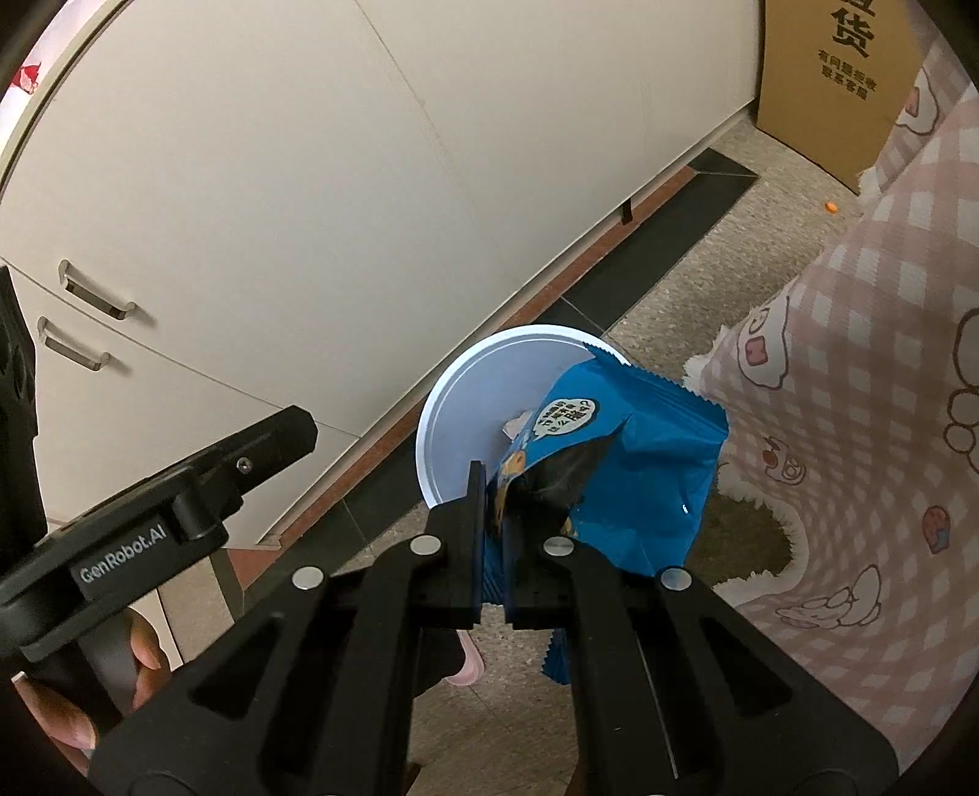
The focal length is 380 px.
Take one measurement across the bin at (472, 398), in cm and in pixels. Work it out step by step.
Actual span ≈ 21.8 cm
Edges: (416, 465), (576, 329)
Span in pixels = sqrt((576 - 416)^2 + (465 - 329)^2) = 210 px
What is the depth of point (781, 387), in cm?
15.8
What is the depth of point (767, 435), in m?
0.223
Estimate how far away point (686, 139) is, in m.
0.597
